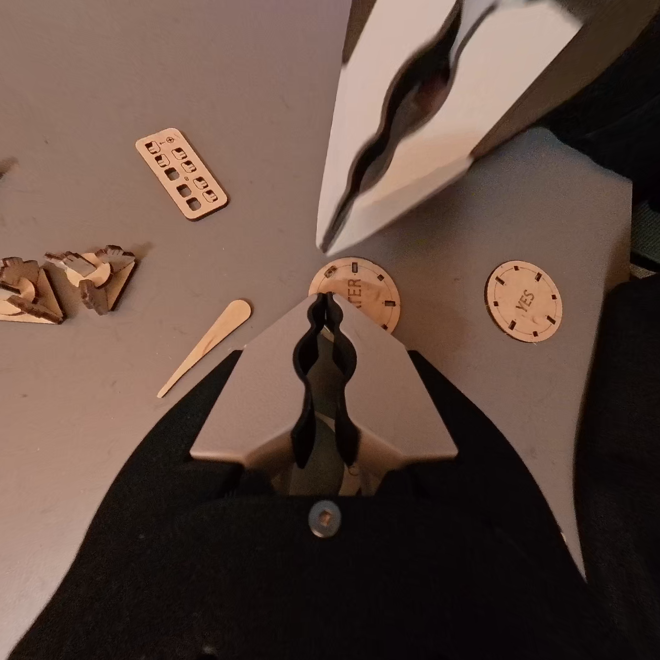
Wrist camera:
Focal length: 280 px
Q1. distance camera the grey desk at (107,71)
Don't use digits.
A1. sixteen centimetres

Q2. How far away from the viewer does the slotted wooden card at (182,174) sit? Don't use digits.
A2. fifteen centimetres

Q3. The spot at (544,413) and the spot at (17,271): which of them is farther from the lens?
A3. the spot at (544,413)

